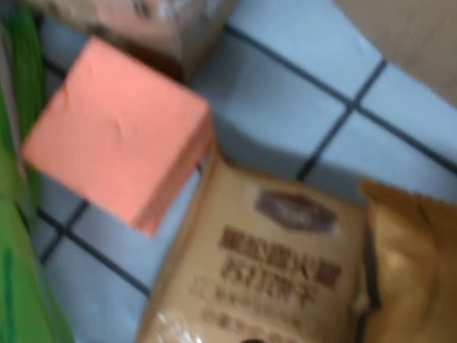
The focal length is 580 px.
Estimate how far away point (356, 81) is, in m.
0.174
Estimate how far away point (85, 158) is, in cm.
15.2
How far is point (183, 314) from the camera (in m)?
0.152
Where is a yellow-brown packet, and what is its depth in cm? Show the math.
Location: (262, 264)
Edges: (172, 247), (352, 307)
Size in pixels = √((352 - 172)² + (307 - 247)²) = 190 px
True size ≈ 4.8 cm
Depth = focal length × true size / size in pixels = 580 × 4.8 / 190 = 14.7 cm
